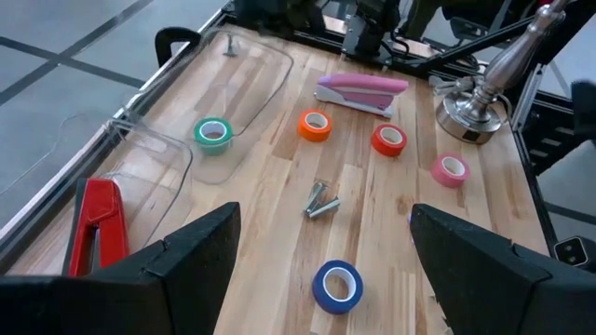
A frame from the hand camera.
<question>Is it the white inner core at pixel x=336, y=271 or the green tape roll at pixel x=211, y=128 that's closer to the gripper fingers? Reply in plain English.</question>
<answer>The white inner core — that one's closer.</answer>
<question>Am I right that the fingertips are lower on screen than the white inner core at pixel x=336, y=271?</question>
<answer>No.</answer>
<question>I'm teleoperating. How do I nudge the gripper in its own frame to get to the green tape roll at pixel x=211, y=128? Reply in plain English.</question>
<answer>The TCP reaches the green tape roll at pixel x=211, y=128 after a tool-frame translation of 6.2 inches to the left, 2.0 inches down and 15.5 inches forward.</answer>
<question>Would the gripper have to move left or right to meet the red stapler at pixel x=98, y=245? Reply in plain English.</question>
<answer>My answer: left.</answer>
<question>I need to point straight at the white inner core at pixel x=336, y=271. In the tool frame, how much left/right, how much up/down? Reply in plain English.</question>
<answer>Move the gripper 1.4 inches to the right and 7.9 inches down.</answer>
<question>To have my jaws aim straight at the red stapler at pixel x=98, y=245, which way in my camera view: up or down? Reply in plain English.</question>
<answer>Down, in the camera frame.</answer>
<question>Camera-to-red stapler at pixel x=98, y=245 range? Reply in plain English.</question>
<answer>Maybe 13.3 inches.</answer>
